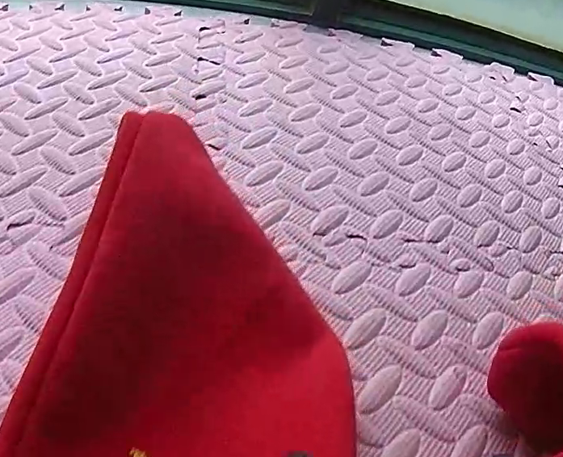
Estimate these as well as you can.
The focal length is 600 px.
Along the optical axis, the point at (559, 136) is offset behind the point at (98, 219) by 26.7 cm.
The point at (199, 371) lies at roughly 24.7 cm from the camera.
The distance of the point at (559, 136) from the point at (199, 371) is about 42.3 cm.
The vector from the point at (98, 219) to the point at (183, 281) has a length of 4.6 cm.
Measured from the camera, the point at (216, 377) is 24.9 cm away.
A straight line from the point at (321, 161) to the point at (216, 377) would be 19.5 cm long.
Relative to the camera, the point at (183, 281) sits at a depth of 25.3 cm.
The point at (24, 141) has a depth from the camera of 36.1 cm.
